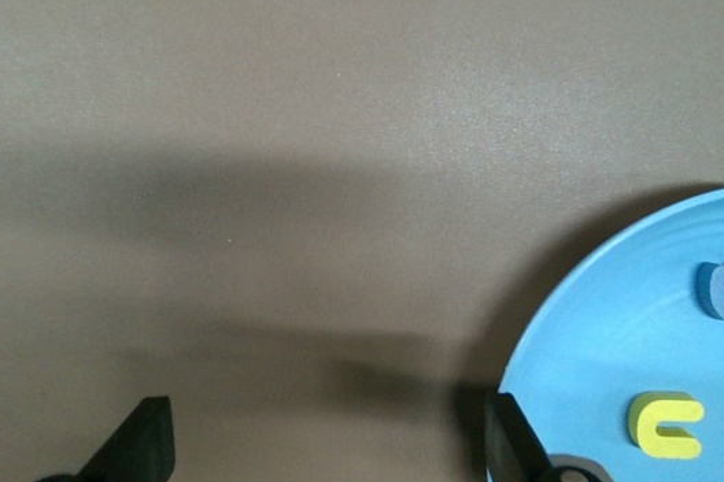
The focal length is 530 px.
(1) How far are the pincers' tips from the blue plate at pixel (582, 345)?
Solution: About 98 mm
